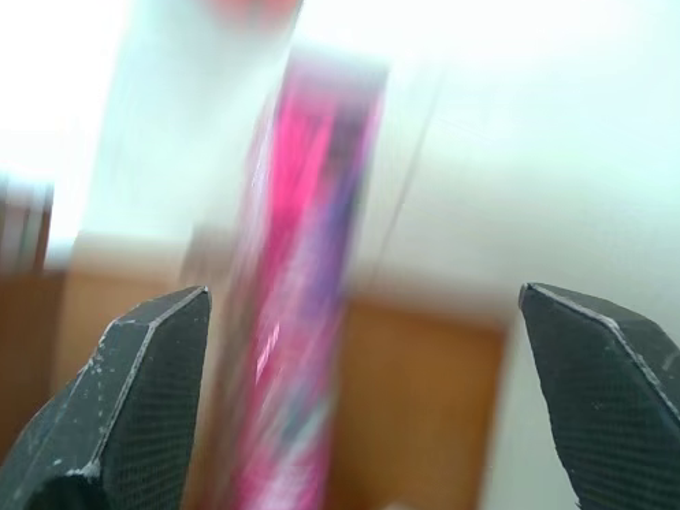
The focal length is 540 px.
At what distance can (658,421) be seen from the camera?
0.214ft

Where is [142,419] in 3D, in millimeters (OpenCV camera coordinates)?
(-25, 21, 66)

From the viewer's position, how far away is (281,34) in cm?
43.4

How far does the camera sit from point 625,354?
7.2cm

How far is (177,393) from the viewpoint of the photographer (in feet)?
0.259

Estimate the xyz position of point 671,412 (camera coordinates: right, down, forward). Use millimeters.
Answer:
(39, 19, 64)

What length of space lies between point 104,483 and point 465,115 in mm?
330

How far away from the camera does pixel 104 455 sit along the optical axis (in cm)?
5.7

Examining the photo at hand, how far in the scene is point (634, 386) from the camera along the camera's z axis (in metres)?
0.070

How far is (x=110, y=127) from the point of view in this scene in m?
0.567

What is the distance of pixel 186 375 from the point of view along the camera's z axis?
8.4cm

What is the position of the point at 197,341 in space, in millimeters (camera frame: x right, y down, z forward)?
(-24, 15, 91)

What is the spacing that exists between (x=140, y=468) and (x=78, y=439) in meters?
0.010

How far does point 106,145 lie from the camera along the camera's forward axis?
0.568m

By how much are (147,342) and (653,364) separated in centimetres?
6.6
